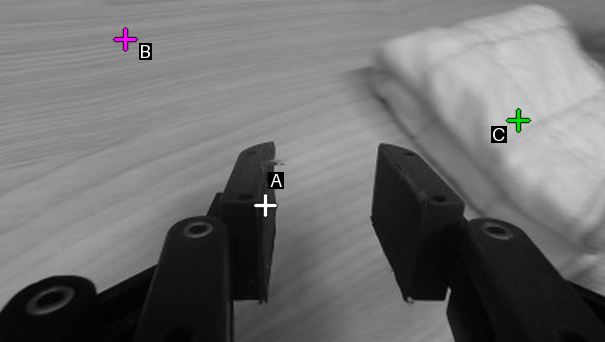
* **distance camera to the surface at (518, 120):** 15 centimetres.
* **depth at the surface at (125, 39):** 17 centimetres.
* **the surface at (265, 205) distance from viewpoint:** 8 centimetres.
